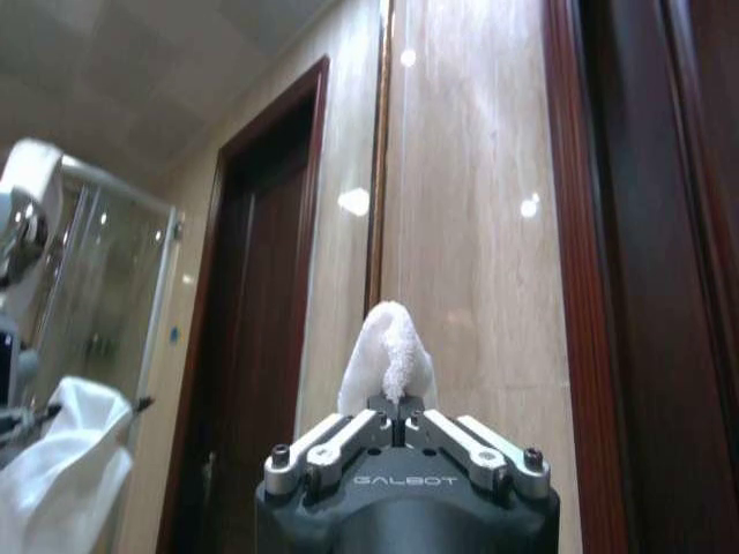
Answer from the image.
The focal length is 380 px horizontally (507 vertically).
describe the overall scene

A wrist view looks up past a dark gripper with silver linkages, which is pinching a fluffy white cloth. Behind it are glossy beige walls, dark reddish-brown door frames and a glass enclosure on the left. Another piece of white fabric hangs at the lower left, next to what looks like more robot hardware.

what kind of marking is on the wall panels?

Faint vertical streaks, like stone veining

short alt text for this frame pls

Robot gripper holding white cloth indoors

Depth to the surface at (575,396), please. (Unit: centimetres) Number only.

59.7

